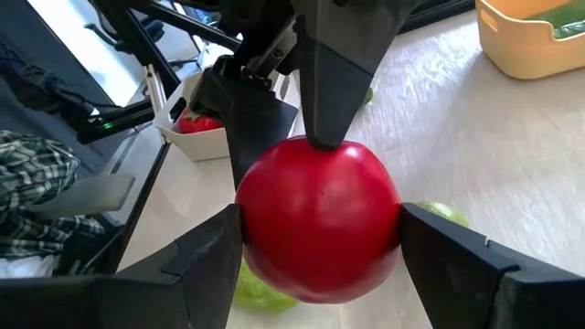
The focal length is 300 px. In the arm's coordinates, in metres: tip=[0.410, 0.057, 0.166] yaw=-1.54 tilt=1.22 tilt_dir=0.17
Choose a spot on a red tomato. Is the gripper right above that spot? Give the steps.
Red tomato: at (317, 199)
Spot straight below the gripper: (325, 215)
Error right in the picture ≈ 0.002 m
Error up in the picture ≈ -0.005 m (measured in the arm's xy plane; from this camera angle, the point appears above the landing spot)
Picture right, in the arm's axes = (cos(yaw), sin(yaw)) = (cos(-1.54), sin(-1.54)) = (0.031, -1.000)
Picture up, in the arm's axes = (-sin(yaw), cos(yaw)) = (1.000, 0.031)
Move = error right × picture right + error up × picture up = 0.002 × (0.031, -1.000) + (-0.005) × (1.000, 0.031) = (-0.005, -0.002) m
Target = tip + move = (0.410, 0.057) + (-0.005, -0.002) = (0.405, 0.055) m
Distance to move = √((-0.005)² + (-0.002)²) = 0.005 m
Lined up (within 0.02 m)? 0.005 < 0.02, so yes
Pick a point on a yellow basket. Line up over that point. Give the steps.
Yellow basket: at (533, 56)
Spot straight below the gripper: (325, 215)
Error right in the picture ≈ 0.220 m
Error up in the picture ≈ 0.252 m
Picture right, in the arm's axes = (cos(yaw), sin(yaw)) = (cos(-1.54), sin(-1.54)) = (0.031, -1.000)
Picture up, in the arm's axes = (-sin(yaw), cos(yaw)) = (1.000, 0.031)
Move = error right × picture right + error up × picture up = 0.220 × (0.031, -1.000) + 0.252 × (1.000, 0.031) = (0.259, -0.212) m
Target = tip + move = (0.410, 0.057) + (0.259, -0.212) = (0.669, -0.155) m
Distance to move = √(0.259² + (-0.212)²) = 0.335 m
Lined up before the move (within 0.02 m)? 0.335 ≥ 0.02, so no
